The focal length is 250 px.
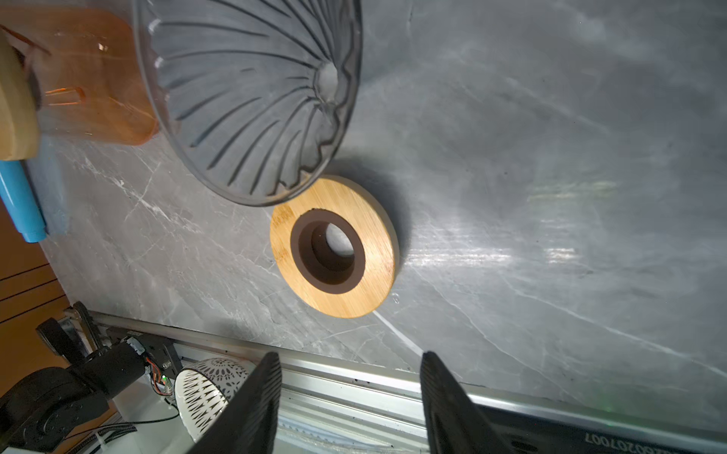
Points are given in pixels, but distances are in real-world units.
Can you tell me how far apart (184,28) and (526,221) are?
0.20 metres

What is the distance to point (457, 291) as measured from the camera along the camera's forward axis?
0.577 ft

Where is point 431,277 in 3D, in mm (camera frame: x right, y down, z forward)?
(54, 39, 181)

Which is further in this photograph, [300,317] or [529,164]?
[300,317]

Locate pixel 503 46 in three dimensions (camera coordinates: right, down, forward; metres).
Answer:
(0.074, -0.081, 0.127)

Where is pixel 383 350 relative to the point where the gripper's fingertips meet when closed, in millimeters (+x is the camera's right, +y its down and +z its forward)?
(25, 55, 125)

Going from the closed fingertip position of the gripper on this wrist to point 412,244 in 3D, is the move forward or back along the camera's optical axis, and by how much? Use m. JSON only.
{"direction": "forward", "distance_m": 0.085}

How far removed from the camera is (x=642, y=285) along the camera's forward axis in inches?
5.23

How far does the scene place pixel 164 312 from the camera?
0.37 m

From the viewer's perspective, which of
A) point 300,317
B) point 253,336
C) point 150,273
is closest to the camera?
point 300,317

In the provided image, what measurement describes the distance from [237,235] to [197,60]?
158 mm

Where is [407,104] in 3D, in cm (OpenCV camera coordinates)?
(3.2, -6.5, 15.4)

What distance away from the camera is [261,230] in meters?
0.24

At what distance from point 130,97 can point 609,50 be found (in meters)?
0.37

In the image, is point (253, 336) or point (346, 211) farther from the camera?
point (253, 336)

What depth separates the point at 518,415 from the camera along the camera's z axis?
18.6cm

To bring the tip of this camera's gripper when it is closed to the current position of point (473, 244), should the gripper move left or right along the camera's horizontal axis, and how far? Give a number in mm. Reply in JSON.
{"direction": "right", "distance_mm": 77}

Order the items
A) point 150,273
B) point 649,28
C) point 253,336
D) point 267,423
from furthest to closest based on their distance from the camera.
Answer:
point 150,273, point 253,336, point 649,28, point 267,423

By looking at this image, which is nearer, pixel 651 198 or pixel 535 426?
pixel 651 198

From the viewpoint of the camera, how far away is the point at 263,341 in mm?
288

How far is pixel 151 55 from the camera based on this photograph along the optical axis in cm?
11.8

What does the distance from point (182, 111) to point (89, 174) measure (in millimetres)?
340

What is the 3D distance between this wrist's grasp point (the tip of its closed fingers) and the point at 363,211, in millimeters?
83

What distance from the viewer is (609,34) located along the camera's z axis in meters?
0.11

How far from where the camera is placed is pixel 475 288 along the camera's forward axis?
0.17 m

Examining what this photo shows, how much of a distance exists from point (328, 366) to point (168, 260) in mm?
235

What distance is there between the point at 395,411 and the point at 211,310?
236 millimetres
